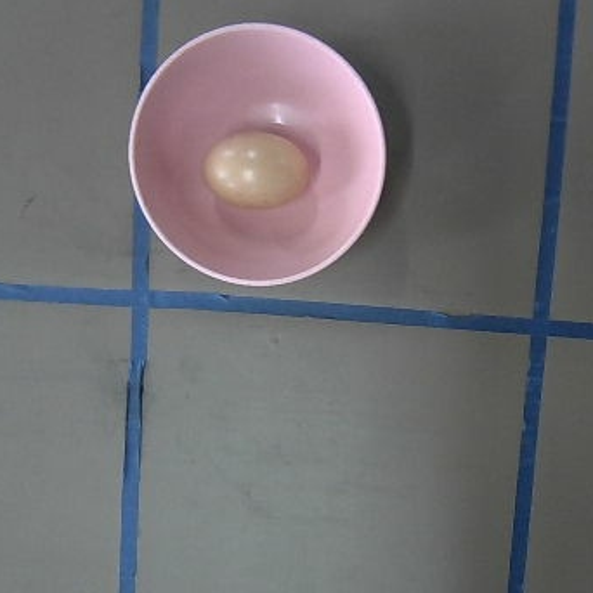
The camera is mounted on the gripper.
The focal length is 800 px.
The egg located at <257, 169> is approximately 5.7 cm in width.
